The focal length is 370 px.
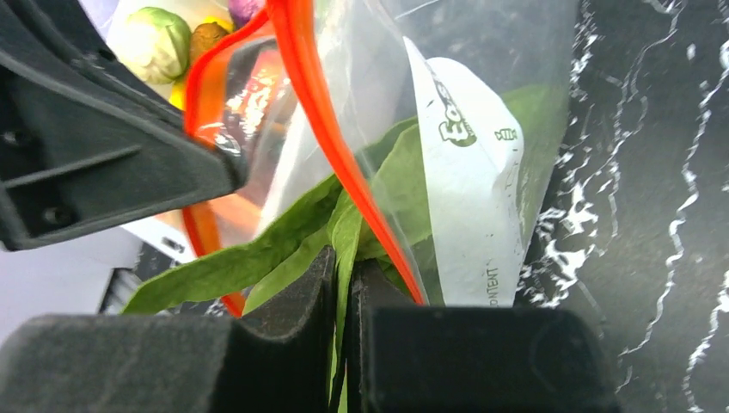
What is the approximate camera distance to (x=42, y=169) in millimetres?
135

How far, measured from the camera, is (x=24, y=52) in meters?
0.121

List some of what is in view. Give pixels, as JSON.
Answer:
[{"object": "strip", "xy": [318, 103]}, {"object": "green leafy vegetable", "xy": [284, 245]}]

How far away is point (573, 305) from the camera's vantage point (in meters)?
0.274

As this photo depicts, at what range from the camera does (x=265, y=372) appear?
0.148ft

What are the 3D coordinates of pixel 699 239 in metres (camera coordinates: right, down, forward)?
(0.221, 0.019, 0.243)

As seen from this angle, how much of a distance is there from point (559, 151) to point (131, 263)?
0.675 metres

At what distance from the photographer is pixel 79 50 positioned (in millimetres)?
139

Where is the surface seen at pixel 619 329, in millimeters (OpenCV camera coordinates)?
(177, 83, 256)

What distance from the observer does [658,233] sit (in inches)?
10.04

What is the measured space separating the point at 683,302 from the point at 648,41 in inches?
7.63

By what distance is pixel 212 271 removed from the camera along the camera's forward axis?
0.142 metres

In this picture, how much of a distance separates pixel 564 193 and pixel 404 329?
0.302 m

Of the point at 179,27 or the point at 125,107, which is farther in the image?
the point at 179,27

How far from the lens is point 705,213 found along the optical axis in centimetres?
24.4

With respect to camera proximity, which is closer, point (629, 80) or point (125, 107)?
point (125, 107)

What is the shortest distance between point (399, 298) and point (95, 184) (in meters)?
0.123
